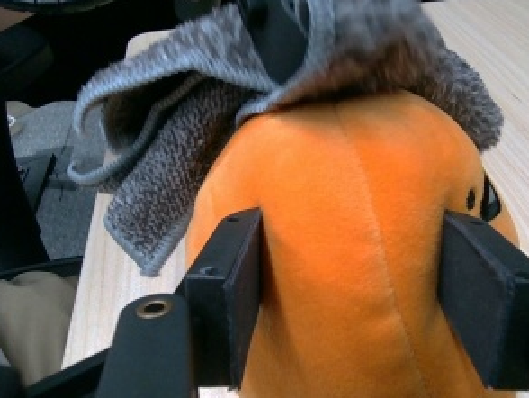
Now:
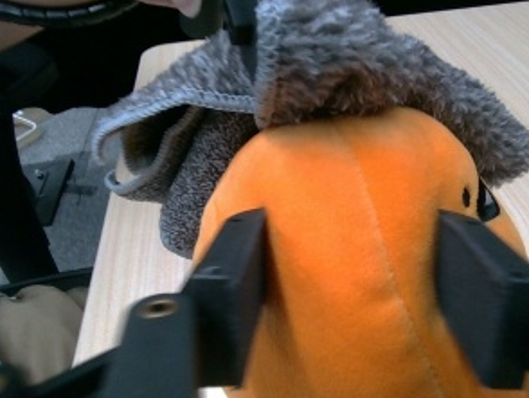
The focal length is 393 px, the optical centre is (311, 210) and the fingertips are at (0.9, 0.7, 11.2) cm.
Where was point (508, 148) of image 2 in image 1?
[484, 124]
